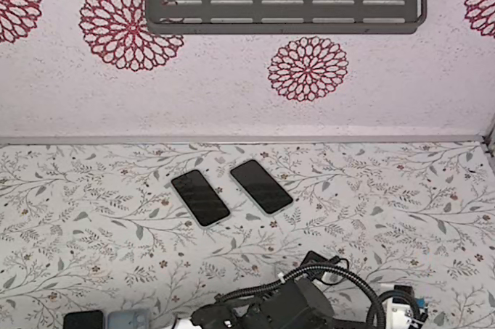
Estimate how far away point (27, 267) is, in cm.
102.6
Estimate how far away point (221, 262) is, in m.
1.033
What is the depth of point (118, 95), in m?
1.183
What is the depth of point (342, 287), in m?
1.004
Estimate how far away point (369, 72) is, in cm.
115.7
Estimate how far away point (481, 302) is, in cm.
98.2
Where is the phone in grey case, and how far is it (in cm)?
(205, 204), 111.9 cm
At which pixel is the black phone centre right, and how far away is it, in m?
(260, 185), 1.146 m
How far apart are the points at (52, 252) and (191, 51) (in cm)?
49.0
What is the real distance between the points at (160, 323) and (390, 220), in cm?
50.9
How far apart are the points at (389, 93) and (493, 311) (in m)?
0.500
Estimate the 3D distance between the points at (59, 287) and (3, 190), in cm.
28.1
